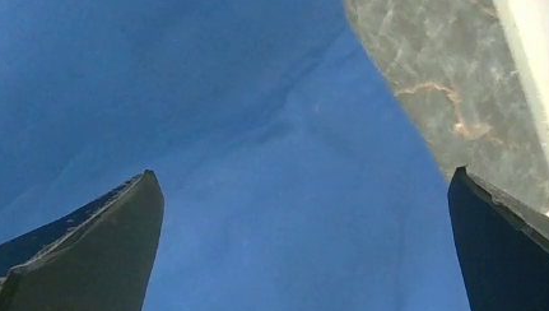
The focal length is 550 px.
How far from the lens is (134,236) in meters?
0.129

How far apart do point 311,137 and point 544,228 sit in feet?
0.728

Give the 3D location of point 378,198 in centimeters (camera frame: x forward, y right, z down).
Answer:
(35.5, 6.8, 2.7)

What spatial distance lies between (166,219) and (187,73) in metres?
0.077

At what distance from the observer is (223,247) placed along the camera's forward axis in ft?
1.026

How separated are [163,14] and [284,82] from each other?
7.8cm

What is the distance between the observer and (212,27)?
268mm

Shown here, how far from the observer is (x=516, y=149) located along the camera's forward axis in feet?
1.347

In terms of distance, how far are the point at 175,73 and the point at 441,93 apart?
181 millimetres

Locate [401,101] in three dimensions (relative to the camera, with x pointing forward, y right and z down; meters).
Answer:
(0.343, 0.081, -0.034)

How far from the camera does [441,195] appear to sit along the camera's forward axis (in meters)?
0.378

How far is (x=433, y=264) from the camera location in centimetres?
40.0

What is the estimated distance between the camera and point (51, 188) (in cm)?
25.5

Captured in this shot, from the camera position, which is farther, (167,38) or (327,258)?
(327,258)

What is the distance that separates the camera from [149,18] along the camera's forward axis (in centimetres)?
24.2

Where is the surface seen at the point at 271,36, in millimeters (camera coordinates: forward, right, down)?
(283, -1, -62)

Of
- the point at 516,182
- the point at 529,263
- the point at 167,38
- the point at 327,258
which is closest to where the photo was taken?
the point at 529,263

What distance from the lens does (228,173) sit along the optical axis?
30.0cm

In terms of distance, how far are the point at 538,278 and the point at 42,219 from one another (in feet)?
0.736

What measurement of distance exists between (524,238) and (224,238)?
0.750 ft

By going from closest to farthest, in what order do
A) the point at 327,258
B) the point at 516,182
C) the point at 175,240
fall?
1. the point at 175,240
2. the point at 327,258
3. the point at 516,182

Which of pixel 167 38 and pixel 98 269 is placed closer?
pixel 98 269

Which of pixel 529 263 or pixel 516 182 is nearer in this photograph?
pixel 529 263
